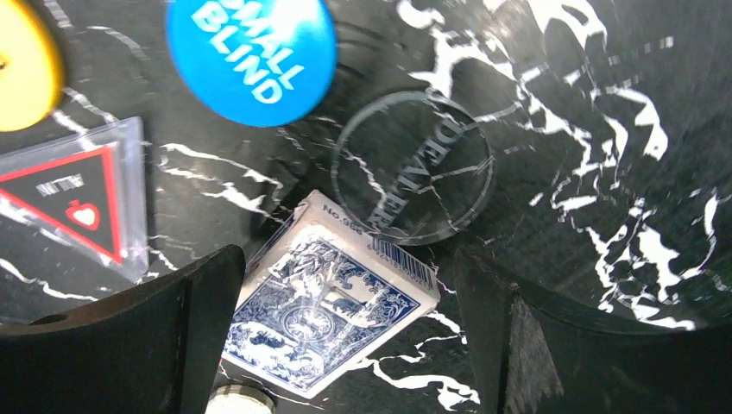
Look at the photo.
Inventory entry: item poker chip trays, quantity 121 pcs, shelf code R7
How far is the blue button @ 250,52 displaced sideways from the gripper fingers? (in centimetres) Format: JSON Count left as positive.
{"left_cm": 2.7}
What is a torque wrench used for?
It is used to tighten a bolt or nut to a set torque.
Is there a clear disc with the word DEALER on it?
Yes, a clear round disc marked DEALER is lying on the surface.
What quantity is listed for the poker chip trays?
121 pcs
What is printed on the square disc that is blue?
The blue disc is round, not square, and it says SMALL BLIND.
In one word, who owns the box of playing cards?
Unknown
